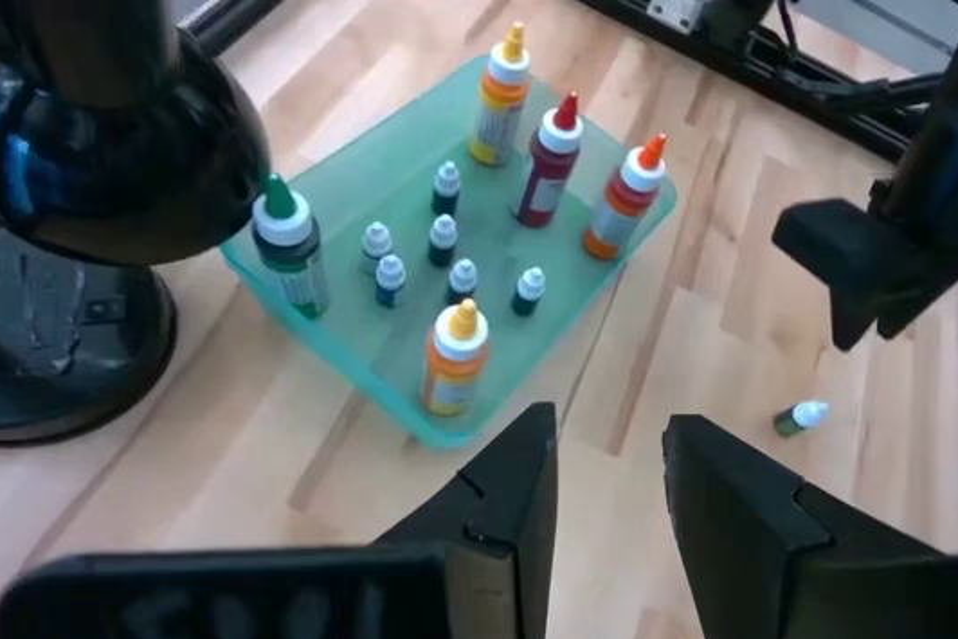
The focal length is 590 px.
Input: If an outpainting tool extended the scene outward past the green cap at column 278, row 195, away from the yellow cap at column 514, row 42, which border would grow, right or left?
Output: Left
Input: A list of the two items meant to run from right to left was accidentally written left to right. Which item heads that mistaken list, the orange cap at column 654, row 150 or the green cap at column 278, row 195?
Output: The green cap
